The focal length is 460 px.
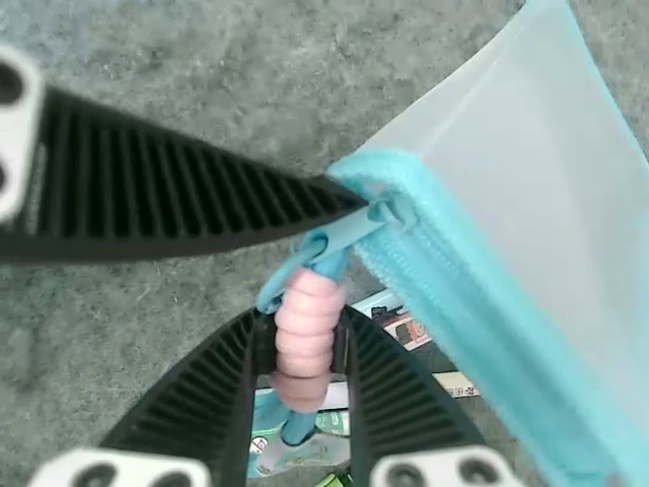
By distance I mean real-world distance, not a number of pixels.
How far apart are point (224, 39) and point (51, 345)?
167mm

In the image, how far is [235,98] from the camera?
226 millimetres

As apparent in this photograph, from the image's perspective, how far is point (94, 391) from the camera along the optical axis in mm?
213

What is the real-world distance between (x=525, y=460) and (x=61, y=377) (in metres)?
0.24

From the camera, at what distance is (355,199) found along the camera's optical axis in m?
0.10

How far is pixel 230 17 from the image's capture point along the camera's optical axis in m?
0.23

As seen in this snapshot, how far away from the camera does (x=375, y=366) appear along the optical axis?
0.345 ft

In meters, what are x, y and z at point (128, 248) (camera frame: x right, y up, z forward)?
(-0.028, -0.001, 0.063)

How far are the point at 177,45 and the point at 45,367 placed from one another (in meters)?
0.16

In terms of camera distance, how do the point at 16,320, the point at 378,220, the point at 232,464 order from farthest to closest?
the point at 16,320
the point at 378,220
the point at 232,464

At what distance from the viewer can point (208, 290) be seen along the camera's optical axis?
22.2cm

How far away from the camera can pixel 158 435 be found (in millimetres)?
81

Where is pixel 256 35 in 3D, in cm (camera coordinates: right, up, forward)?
(-3.8, 10.4, 22.8)

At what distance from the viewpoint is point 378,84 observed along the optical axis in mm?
236

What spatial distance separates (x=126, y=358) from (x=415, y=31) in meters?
0.22

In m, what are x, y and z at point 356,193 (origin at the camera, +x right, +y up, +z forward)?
(0.005, 0.012, 0.107)

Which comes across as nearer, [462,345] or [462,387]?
[462,345]

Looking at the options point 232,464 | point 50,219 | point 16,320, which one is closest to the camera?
point 50,219

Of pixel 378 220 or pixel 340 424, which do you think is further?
pixel 340 424

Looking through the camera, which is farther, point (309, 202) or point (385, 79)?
point (385, 79)

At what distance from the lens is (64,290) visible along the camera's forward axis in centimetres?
21.3

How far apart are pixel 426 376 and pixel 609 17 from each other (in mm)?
257

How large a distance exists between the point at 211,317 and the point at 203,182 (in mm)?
159
